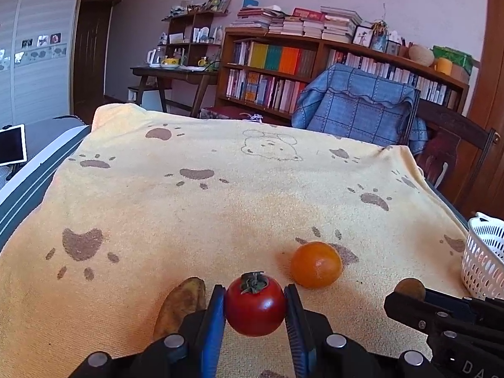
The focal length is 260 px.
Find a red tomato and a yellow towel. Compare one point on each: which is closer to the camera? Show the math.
Red tomato: pixel (254, 305), depth ≈ 10.4 cm
Yellow towel: pixel (156, 208), depth ≈ 23.8 cm
Depths: 10.4 < 23.8
Answer: red tomato
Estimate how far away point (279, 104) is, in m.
1.566
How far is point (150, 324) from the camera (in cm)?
15.2
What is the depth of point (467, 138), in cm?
75.6
